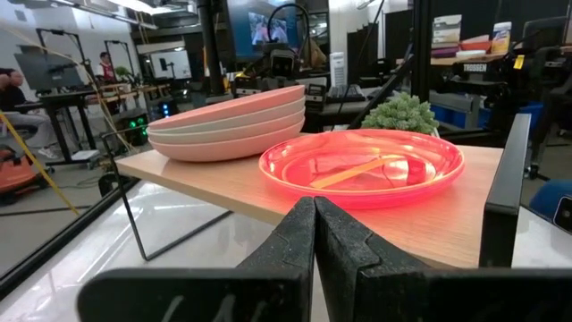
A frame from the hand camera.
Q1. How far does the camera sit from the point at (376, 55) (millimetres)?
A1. 3342 mm.

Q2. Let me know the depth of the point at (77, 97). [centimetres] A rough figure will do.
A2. 347 cm.

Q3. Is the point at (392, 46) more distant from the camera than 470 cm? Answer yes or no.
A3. No.

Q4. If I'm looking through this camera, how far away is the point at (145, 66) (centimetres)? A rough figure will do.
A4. 430 cm.

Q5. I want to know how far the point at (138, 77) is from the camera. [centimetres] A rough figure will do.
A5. 433 cm.

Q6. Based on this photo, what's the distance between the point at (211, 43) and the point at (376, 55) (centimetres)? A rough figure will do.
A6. 277 cm.

